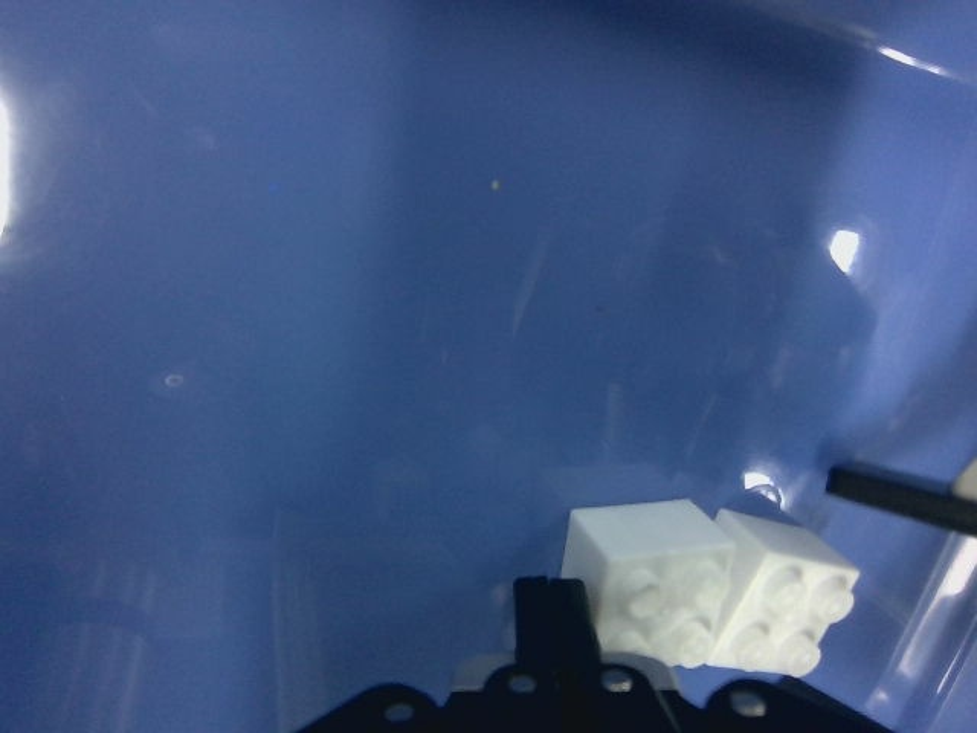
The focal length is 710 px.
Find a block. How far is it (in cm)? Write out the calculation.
Location: (652, 564)
Opposite edges: (564, 564), (727, 590)
Span in pixels = √((727 − 564)² + (590 − 564)²) = 165 px
Physical span ≈ 3.6 cm
Distance from the camera = focal length × physical span ÷ span in pixels = 710 × 3.6 ÷ 165 = 15.5 cm
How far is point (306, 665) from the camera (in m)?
0.15
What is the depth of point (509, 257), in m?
0.13
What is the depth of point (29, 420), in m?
0.12
